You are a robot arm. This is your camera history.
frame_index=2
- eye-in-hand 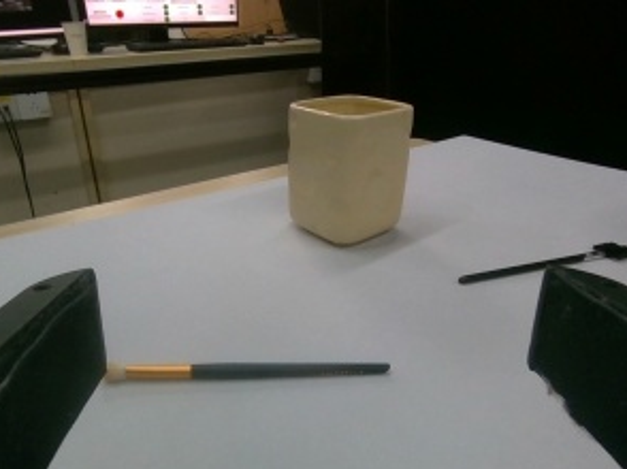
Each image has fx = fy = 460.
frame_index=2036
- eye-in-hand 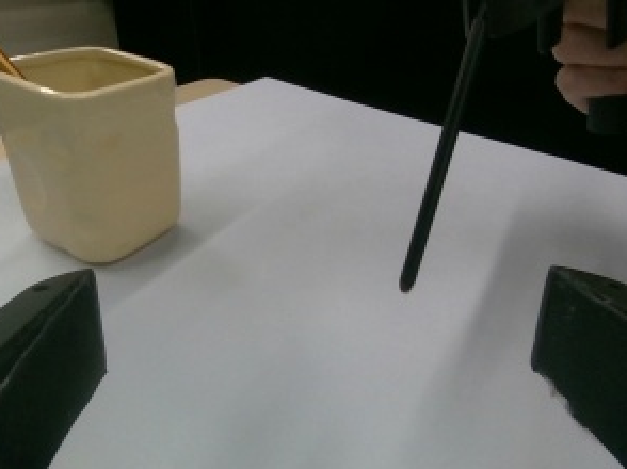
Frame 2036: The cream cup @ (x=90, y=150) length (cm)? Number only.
13.8
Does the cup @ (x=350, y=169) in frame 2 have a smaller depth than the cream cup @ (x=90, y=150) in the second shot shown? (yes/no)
No
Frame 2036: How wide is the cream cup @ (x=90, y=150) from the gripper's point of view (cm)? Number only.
9.7
